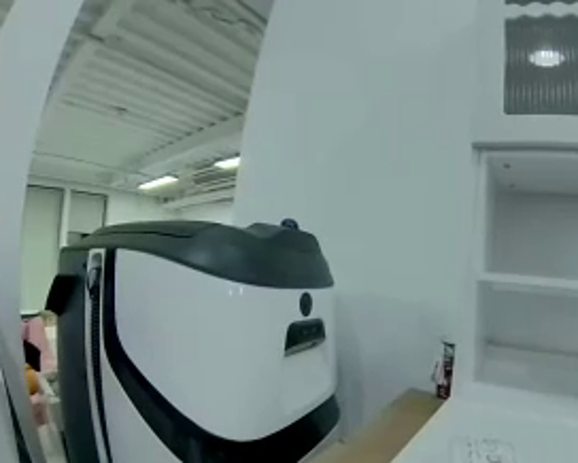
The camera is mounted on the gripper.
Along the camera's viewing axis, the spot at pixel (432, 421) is 40.2 centimetres out.
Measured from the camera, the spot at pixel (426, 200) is 84.0 centimetres away.
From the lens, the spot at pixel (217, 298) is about 56.7 centimetres away.
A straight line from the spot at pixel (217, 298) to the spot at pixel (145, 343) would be 15.6 centimetres long.
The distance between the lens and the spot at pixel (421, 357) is 77.0 centimetres.
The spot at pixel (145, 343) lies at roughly 57.0 centimetres from the camera.
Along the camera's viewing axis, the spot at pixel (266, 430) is 54.8 centimetres out.
